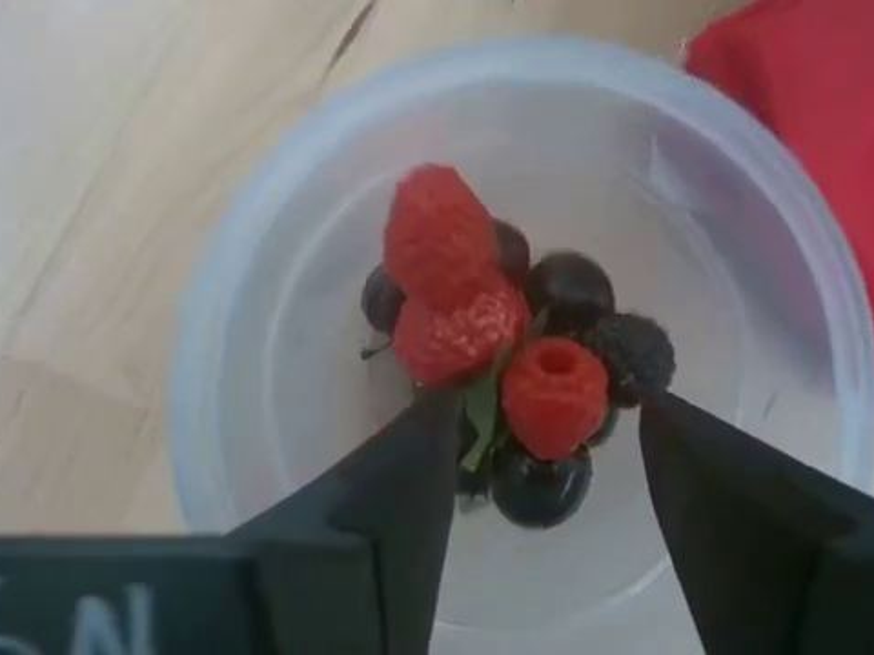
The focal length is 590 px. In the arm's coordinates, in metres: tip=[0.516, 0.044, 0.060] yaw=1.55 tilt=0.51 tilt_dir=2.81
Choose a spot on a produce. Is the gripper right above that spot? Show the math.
Produce: pixel (510, 364)
Spot straight below the gripper: (535, 425)
Offset right in the image: about -0.003 m
Offset up in the image: about 0.012 m
Image right, in the arm's axes = (cos(yaw), sin(yaw)) = (cos(1.55), sin(1.55)) = (0.021, 1.000)
Image up, in the arm's axes = (-sin(yaw), cos(yaw)) = (-1.000, 0.021)
Move = offset right * image right + offset up * image up = -0.003 * (0.021, 1.000) + 0.012 * (-1.000, 0.021) = (-0.012, -0.003) m
Target = tip + move = (0.516, 0.044) + (-0.012, -0.003) = (0.504, 0.041) m
Length of the move = sqrt((-0.012)^2 + (-0.003)^2) = 0.012 m
Lined up (within 0.02 m)? 0.012 < 0.02, so yes
